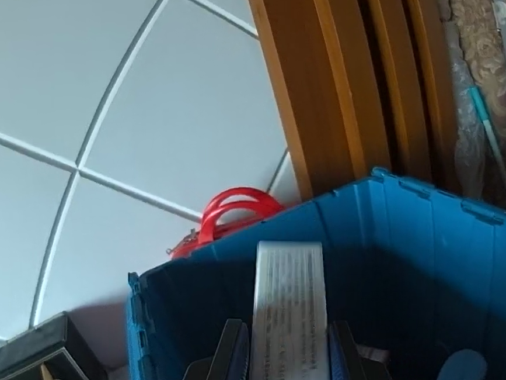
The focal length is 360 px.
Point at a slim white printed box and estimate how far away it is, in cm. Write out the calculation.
Pixel: (289, 335)
Edge pixels: (251, 337), (328, 337)
Size in pixels = 328 - 251 = 77 px
Physical size: about 2.5 cm
Depth = focal length * physical size / size in pixels = 360 * 2.5 / 77 = 11.7 cm
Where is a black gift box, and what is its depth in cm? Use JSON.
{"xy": [41, 379], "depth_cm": 54.6}
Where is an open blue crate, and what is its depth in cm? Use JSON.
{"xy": [499, 259], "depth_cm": 35.4}
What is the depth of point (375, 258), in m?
0.584
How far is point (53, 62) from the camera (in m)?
0.524
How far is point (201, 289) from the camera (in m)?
0.490
